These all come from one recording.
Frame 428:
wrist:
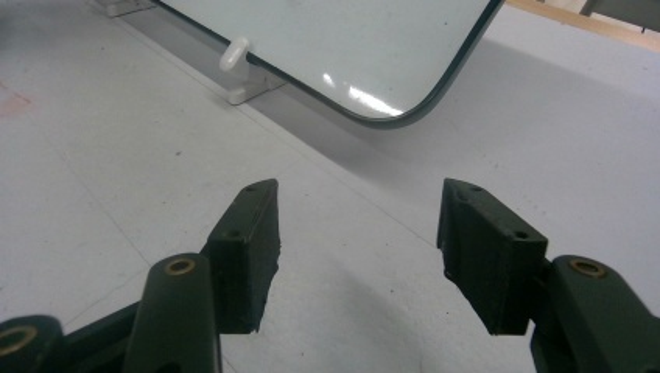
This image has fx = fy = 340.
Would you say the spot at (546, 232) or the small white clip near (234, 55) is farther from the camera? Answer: small white clip near (234, 55)
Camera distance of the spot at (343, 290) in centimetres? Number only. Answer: 14.3
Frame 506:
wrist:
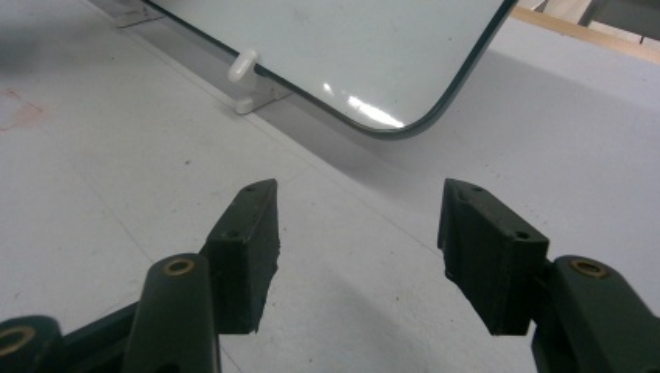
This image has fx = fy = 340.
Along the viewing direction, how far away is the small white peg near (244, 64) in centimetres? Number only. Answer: 19.9
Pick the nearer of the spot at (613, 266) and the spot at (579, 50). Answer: spot at (613, 266)
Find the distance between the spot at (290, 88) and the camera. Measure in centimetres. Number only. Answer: 19.3
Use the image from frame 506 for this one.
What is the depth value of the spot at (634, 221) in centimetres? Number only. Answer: 18.0
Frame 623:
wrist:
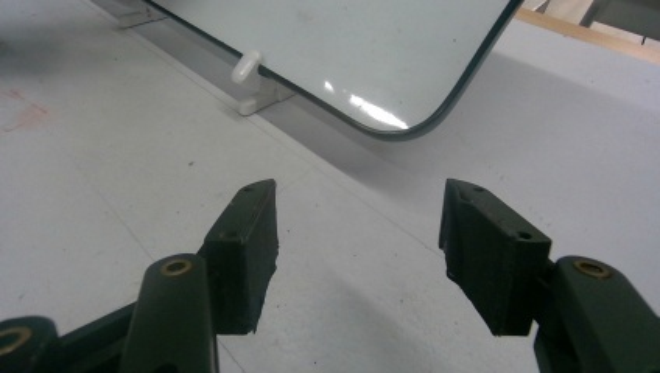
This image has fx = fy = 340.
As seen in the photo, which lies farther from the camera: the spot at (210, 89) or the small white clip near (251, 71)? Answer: spot at (210, 89)
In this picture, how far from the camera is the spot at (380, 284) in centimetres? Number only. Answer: 15.0
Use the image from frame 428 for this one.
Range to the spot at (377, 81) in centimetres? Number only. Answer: 16.4
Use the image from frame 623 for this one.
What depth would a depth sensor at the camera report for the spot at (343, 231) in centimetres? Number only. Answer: 16.8
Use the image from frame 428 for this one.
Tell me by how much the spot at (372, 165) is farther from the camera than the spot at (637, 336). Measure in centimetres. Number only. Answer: 13.9
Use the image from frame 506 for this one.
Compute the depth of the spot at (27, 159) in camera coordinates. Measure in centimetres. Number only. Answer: 18.7
